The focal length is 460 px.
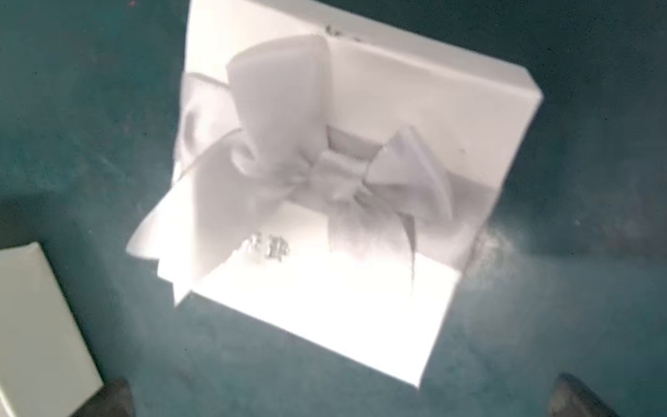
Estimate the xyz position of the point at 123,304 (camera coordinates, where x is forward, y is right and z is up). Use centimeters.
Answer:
(17.0, -7.6, -3.1)

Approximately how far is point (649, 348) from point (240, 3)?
0.434ft

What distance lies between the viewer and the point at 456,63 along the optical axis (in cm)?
8.9

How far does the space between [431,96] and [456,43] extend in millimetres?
27

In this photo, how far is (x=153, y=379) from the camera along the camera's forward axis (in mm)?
183

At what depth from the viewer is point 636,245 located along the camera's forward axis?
0.381 feet

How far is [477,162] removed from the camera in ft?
0.301

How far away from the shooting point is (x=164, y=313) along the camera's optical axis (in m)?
0.167

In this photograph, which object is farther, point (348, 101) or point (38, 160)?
point (38, 160)

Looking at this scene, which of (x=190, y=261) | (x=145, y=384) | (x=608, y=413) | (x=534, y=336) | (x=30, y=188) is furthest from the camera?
(x=145, y=384)

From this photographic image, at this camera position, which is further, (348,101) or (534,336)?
(534,336)

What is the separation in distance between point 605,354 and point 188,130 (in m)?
0.123

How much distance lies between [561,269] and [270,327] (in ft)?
0.297

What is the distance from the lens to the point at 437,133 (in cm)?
9.1

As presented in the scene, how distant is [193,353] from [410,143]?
0.121 m

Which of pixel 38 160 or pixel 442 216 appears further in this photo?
pixel 38 160

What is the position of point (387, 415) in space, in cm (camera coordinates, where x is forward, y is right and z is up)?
(16.0, 1.8, -6.2)

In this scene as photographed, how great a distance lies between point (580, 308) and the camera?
0.416 ft

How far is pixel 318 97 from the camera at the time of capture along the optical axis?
0.304ft

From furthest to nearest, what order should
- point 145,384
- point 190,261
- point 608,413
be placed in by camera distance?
point 145,384 > point 190,261 > point 608,413

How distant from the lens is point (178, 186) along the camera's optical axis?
104mm

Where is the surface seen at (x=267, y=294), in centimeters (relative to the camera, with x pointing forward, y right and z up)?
(11.5, -1.6, -1.9)

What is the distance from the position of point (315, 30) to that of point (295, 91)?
0.48 inches
